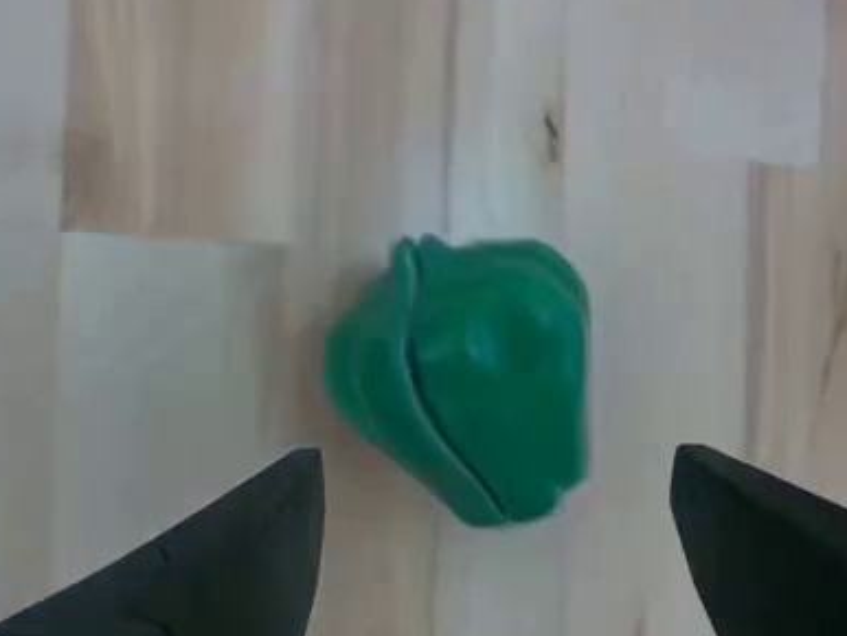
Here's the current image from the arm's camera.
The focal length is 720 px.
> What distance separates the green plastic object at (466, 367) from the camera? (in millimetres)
Roughly 115 mm.
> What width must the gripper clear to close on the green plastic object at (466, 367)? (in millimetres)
The green plastic object at (466, 367): about 46 mm.
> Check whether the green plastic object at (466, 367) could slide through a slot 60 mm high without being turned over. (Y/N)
Y.
